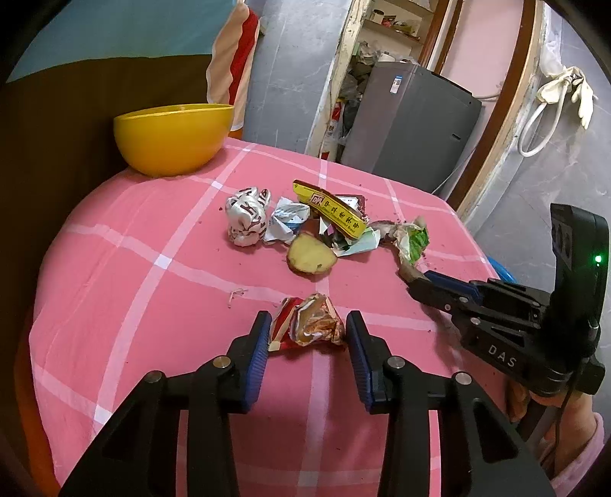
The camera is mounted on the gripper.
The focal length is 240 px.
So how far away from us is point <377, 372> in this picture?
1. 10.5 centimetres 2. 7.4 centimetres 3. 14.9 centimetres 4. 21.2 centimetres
2.
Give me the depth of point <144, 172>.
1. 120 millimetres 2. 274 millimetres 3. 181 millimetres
3.
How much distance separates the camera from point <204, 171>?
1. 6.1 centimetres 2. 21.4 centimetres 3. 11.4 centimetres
2.
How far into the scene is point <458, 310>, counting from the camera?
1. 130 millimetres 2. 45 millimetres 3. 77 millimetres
1.
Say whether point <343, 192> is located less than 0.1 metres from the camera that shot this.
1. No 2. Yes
1.
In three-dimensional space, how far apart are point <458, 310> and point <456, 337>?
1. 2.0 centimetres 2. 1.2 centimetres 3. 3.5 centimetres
3.
